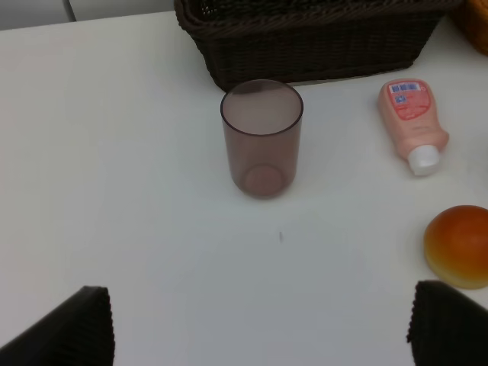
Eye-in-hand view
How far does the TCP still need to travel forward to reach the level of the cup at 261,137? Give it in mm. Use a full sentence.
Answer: In the pointing direction, the distance still to close between the jaws and the cup at 261,137 is 241 millimetres.
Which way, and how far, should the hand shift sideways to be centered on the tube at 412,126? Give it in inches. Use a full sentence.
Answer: Measured left/right from the fingertips, the tube at 412,126 sits 6.1 inches right.
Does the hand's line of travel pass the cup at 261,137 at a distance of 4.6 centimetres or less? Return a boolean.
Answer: true
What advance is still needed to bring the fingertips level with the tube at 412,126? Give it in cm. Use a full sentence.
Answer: The remaining forward travel before the fingers are even with the tube at 412,126 is 32.6 centimetres.
